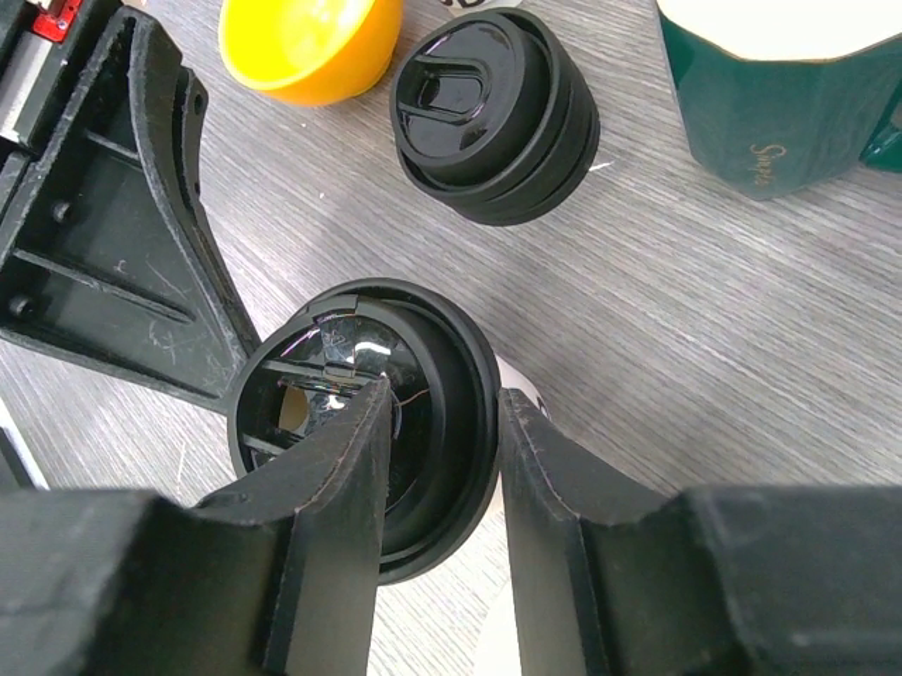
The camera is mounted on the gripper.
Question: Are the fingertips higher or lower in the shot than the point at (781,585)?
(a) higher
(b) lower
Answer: a

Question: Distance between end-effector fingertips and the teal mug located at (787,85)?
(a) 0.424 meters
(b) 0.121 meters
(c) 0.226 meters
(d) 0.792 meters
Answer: b

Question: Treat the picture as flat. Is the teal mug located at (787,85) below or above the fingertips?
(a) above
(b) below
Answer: a

